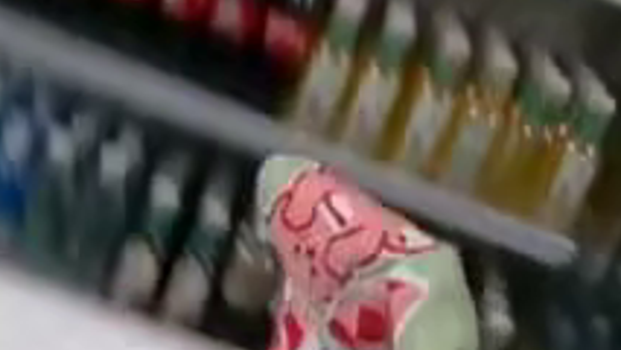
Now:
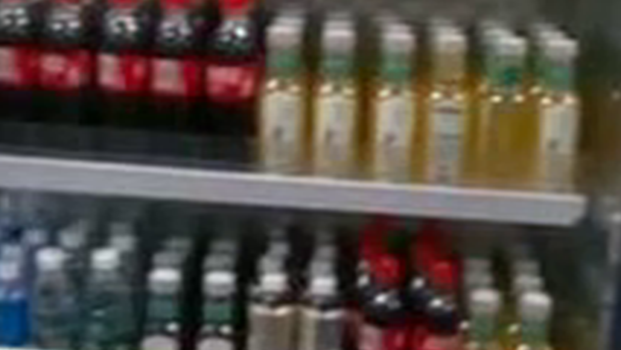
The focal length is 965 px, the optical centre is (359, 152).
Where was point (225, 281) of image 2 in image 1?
[221, 217]
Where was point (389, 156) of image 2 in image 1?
[412, 150]
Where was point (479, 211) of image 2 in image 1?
[476, 226]
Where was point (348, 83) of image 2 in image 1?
[396, 72]
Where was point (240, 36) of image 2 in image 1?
out of view
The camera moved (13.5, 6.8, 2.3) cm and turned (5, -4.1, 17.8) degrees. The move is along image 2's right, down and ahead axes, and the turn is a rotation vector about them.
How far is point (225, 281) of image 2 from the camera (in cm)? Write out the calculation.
Match in image 1: (221, 217)
Lens distortion: small
Without the rotation = (221, 217) rotated by (-5, 4.1, -17.8) degrees = (328, 329)
Parallax in x = 328 - 225 = 103 px
Pixels from centre = 328 - 359 = -31 px
Depth = (focal length × move right - pixels from centre × move ahead) / parallax = (965 × 13.5 - (-31) × 2.3) / 103 = (13027.5 - (-71.3)) / 103 = 13098.8 / 103 = 127.2 cm
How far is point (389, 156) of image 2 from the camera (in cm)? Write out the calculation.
Match in image 1: (412, 150)
Lens distortion: small
Without the rotation = (412, 150) rotated by (-5, 4.1, -17.8) degrees = (491, 206)
Parallax in x = 491 - 389 = 102 px
Pixels from centre = 491 - 359 = 132 px
Depth = (focal length × move right - pixels from centre × move ahead) / parallax = (965 × 13.5 - 132 × 2.3) / 102 = (13027.5 - 303.6) / 102 = 12723.9 / 102 = 124.7 cm
